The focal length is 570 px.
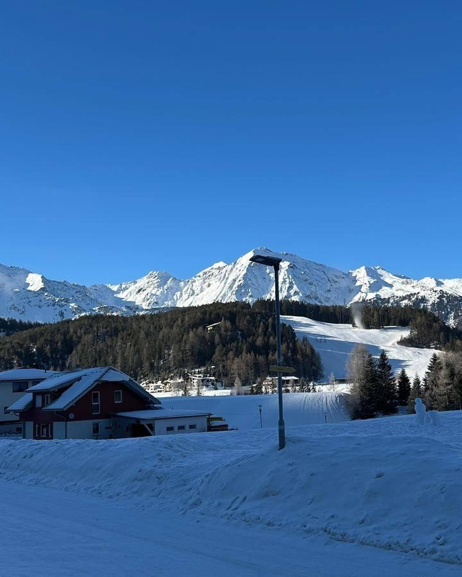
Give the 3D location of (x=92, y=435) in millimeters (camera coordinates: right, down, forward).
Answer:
(-12260, 12997, 50062)

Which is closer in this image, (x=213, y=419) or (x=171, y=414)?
(x=171, y=414)

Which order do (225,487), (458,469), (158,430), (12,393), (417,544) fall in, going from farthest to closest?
1. (12,393)
2. (158,430)
3. (225,487)
4. (458,469)
5. (417,544)

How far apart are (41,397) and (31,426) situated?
3128mm

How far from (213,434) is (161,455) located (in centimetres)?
1082

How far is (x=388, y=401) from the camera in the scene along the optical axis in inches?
3034

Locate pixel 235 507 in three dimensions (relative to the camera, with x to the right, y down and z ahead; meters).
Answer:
(0.11, 5.37, 13.87)

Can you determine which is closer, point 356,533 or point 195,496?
point 356,533

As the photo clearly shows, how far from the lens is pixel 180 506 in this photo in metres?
14.9

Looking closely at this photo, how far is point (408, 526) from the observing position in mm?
11109

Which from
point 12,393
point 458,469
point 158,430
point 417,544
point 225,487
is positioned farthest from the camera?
point 12,393

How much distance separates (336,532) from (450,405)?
214 ft

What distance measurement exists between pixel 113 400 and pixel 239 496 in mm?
39046

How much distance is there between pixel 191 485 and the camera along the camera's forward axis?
1603cm

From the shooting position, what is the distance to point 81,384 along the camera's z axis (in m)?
50.1

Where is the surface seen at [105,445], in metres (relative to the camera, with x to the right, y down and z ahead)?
(-5.06, 6.33, 22.88)

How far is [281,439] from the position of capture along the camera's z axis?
15.8 meters

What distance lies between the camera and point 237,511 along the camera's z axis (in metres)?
13.5

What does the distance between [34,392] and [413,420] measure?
1330 inches

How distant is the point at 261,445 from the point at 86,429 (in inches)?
1177

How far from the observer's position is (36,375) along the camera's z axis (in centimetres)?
6538

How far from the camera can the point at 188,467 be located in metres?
17.9
